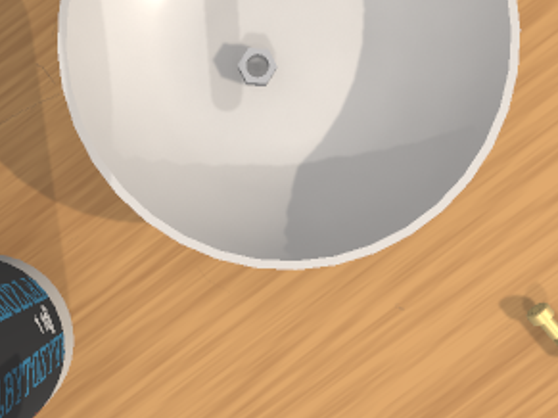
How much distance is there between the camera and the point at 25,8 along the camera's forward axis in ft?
0.867

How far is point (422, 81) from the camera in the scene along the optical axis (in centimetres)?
26.4

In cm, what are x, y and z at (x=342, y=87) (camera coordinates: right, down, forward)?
(2.4, -4.7, 26.9)

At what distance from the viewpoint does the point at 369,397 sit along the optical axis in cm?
27.4

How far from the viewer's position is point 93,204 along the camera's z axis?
26.6 cm

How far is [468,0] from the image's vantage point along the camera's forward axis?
252mm

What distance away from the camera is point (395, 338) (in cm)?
27.5

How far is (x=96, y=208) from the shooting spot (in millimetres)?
267

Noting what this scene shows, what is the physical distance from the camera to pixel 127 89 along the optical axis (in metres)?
0.253

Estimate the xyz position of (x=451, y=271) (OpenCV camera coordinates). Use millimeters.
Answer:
(67, 24, 276)
